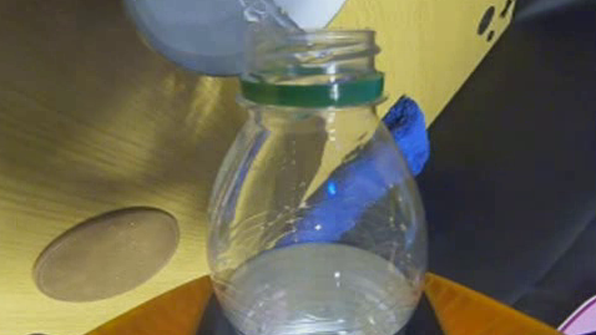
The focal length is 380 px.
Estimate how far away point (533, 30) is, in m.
0.520
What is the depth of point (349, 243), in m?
0.092
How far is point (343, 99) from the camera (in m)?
0.086
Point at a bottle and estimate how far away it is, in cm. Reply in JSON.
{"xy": [318, 216], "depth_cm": 9.1}
